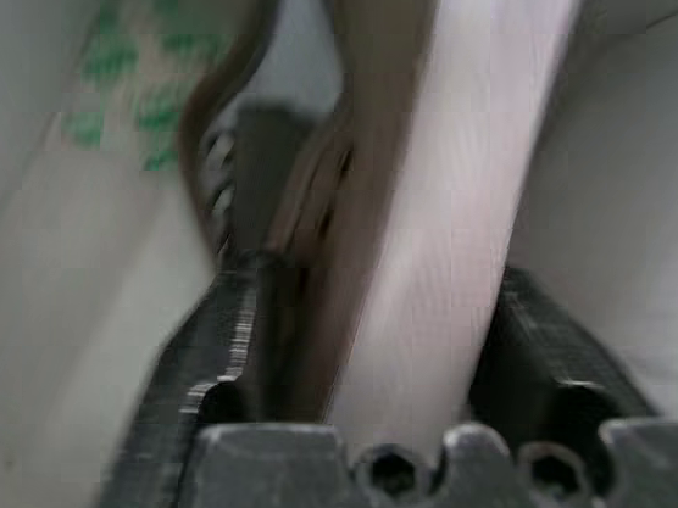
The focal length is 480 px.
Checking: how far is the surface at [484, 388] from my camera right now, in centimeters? 6.9
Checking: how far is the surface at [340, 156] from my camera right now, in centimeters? 9.0
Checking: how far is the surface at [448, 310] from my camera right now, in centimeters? 6.5
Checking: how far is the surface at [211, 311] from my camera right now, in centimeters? 7.1
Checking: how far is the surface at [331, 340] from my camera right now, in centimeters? 7.0
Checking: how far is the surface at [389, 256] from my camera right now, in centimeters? 6.3
